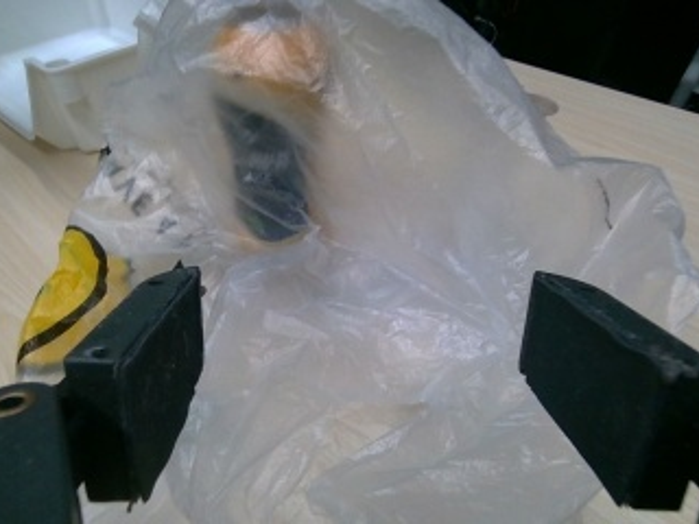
- camera-to-point at (569,330) distance (inches): 3.4
- the bottle located at (274,132) distance to camera (inches): 8.8
- viewer distance to the point at (116,405) (inches): 2.5
- the point at (129,328) depth (inches): 2.8
